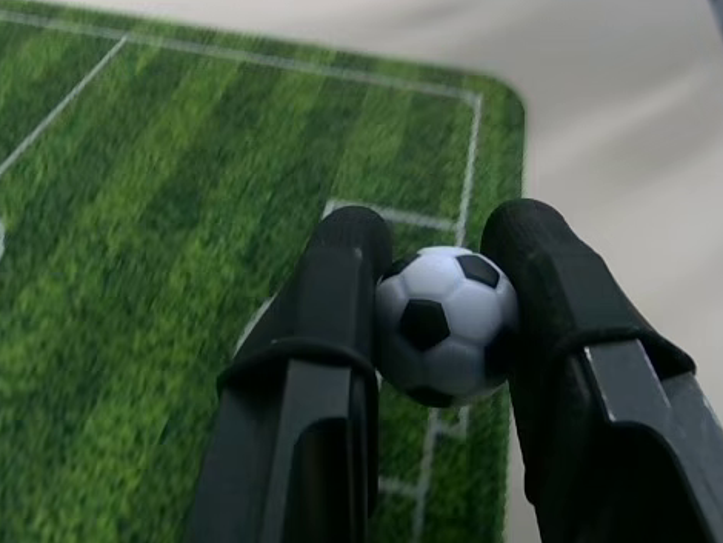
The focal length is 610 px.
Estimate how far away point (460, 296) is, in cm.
7.8
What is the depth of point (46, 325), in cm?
11.6
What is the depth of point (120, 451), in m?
0.099
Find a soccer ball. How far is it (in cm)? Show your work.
Location: (443, 320)
Endpoints: (446, 248), (446, 406)
Size in the image = 406 - 248 = 158 px
Real size ≈ 2.1 cm
Distance from the camera = focal length · real size / size in the image = 610 · 2.1 / 158 = 8.1 cm
